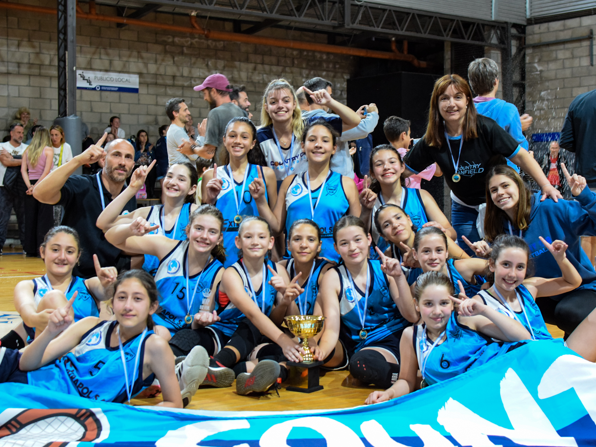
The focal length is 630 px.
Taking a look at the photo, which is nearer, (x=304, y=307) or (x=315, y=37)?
(x=304, y=307)

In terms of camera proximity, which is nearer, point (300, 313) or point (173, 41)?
point (300, 313)

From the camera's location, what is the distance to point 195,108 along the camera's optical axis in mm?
13476

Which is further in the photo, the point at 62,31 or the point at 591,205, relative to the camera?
the point at 62,31

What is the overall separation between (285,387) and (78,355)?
3.30 ft

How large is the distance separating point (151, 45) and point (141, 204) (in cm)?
365

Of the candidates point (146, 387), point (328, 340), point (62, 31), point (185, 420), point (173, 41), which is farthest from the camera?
point (173, 41)

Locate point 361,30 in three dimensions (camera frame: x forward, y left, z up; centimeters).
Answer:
(1316, -133, 403)

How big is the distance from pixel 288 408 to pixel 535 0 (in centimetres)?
1294

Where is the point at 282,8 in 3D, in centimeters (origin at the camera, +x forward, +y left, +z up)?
(1299, 33, 443)

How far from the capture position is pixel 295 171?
417 cm

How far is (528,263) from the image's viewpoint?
3086 millimetres

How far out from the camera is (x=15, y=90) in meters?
11.7

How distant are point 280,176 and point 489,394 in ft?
7.42

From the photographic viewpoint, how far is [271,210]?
405 cm

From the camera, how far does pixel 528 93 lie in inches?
531

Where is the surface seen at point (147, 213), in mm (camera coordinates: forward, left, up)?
(3891, 921, 62)

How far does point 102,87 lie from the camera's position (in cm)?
1244

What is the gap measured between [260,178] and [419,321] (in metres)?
1.36

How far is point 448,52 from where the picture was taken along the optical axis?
1411cm

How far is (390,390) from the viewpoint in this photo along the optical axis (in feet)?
9.00

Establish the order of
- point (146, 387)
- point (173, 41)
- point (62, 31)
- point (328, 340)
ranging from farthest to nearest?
1. point (173, 41)
2. point (62, 31)
3. point (328, 340)
4. point (146, 387)

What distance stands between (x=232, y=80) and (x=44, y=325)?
11503mm
